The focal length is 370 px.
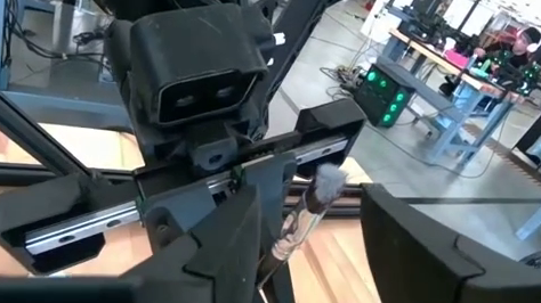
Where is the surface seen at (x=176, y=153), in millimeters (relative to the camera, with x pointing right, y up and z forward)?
(-44, -1, 177)

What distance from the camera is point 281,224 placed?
6.98 inches

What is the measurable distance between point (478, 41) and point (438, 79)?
47.8 cm

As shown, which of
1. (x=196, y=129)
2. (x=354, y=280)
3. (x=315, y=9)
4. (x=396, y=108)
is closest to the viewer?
(x=196, y=129)

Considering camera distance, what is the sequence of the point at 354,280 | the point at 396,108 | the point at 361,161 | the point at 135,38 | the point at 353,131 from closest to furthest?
1. the point at 135,38
2. the point at 353,131
3. the point at 354,280
4. the point at 361,161
5. the point at 396,108

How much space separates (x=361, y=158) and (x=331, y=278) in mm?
2423

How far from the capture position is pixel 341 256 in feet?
1.857

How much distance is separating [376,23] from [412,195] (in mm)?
2668

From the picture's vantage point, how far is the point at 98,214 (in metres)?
0.171

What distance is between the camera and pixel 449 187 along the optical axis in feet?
10.070

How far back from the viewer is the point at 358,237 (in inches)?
24.50

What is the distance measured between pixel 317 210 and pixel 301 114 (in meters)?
0.106

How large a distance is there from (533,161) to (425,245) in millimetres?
5556

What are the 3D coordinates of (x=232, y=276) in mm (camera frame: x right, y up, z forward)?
(-7, -23, 71)

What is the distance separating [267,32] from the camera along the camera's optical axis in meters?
0.158

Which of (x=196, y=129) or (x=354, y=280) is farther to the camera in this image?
(x=354, y=280)

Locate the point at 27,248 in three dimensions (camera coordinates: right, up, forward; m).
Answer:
(-0.103, -0.041, 0.160)

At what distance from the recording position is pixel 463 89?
3228 millimetres

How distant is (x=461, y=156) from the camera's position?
353.0 centimetres

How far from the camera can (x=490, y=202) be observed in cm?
316.6

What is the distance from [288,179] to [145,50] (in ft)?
0.302

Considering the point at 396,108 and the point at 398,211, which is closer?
the point at 398,211

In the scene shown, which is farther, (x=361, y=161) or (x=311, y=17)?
(x=361, y=161)
